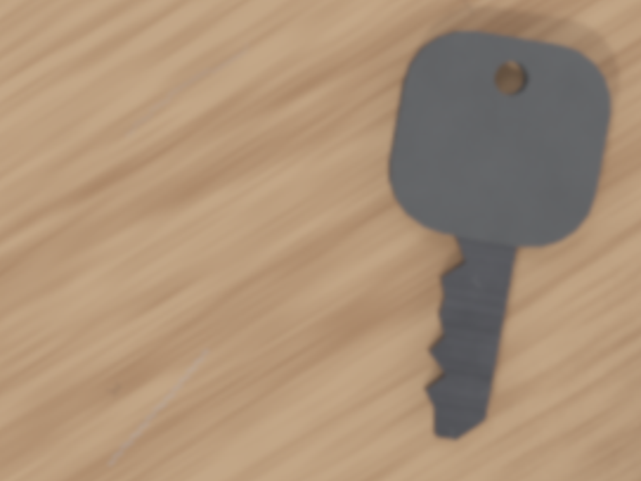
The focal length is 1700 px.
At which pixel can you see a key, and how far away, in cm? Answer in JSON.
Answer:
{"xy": [493, 186], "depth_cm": 20.7}

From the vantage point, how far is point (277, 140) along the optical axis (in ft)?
0.680

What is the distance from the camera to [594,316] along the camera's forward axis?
213mm

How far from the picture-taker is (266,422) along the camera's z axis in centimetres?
21.2

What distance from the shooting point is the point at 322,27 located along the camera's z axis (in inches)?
8.11

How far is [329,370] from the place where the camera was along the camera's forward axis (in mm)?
211
